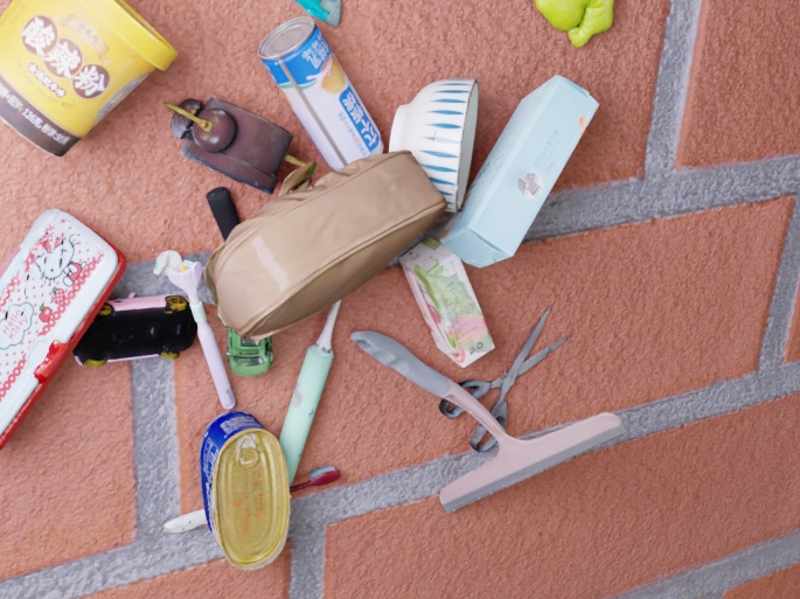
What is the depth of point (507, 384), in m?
1.140
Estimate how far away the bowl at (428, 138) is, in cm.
94.4
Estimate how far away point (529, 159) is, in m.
0.949
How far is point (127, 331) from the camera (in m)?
0.890
